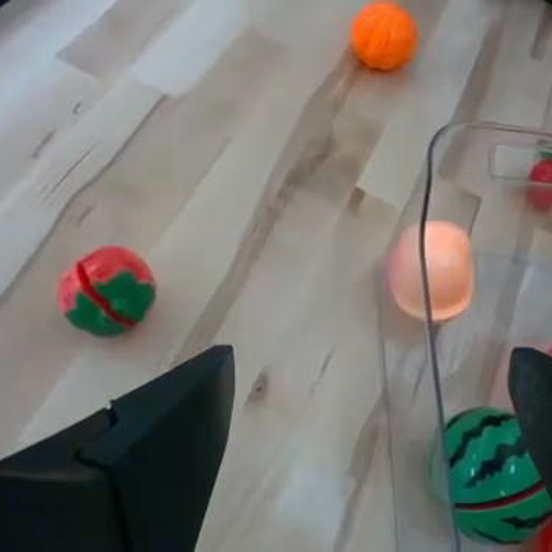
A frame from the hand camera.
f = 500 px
<question>Does the striped watermelon near 105,293 surpass 4.2 in in width? (Y/N)</question>
<answer>N</answer>
<question>How far away from the viewer does the striped watermelon near 105,293 sit?</question>
<answer>Depth: 9.2 in.</answer>
